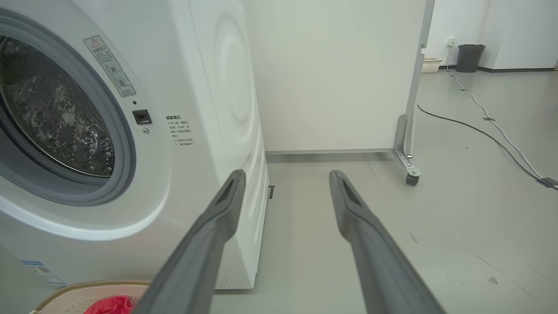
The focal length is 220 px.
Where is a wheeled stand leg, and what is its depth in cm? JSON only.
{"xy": [413, 175], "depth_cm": 78.0}
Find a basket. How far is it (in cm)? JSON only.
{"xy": [430, 63], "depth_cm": 240.7}
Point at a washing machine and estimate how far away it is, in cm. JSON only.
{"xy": [130, 130], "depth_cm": 31.1}
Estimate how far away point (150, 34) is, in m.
0.230
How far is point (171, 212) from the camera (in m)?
0.366
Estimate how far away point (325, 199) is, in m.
0.785
